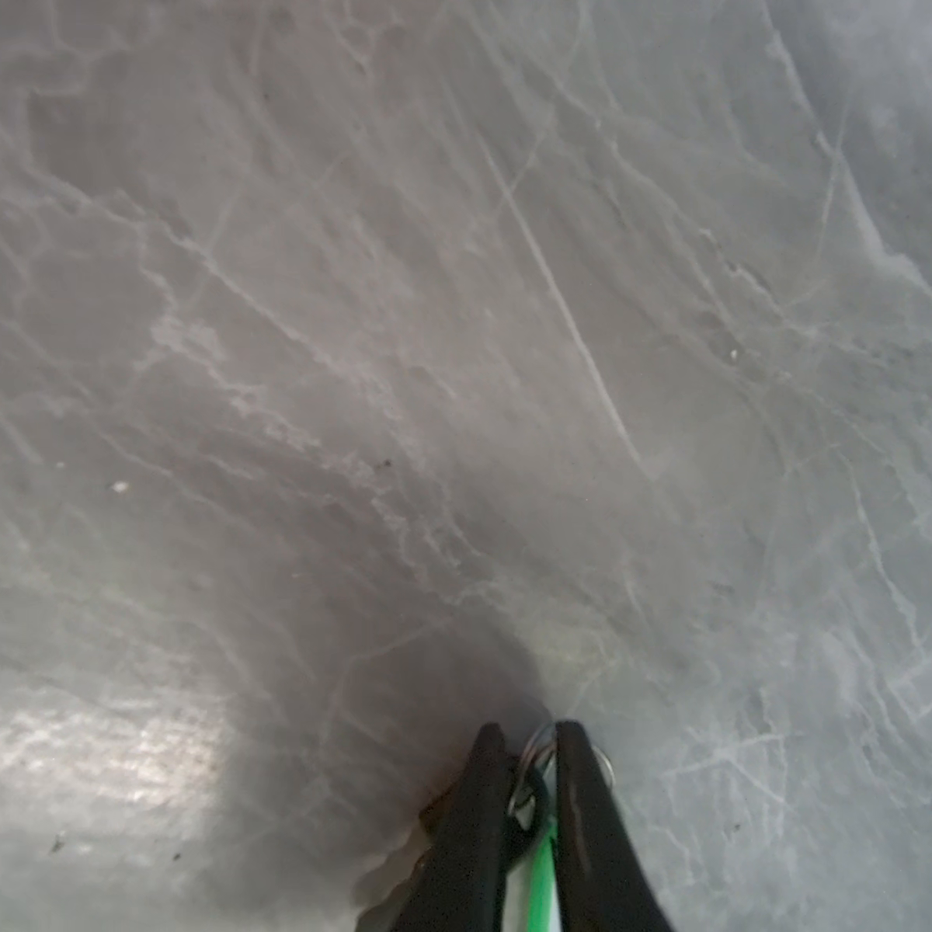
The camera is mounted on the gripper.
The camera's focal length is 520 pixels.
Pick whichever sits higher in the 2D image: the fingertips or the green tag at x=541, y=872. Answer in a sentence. In the 2D image, the fingertips appear higher than the green tag at x=541, y=872.
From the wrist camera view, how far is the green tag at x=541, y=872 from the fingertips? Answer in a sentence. The separation between the fingertips and the green tag at x=541, y=872 measures 3.1 cm.
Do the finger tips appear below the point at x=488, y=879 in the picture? No.
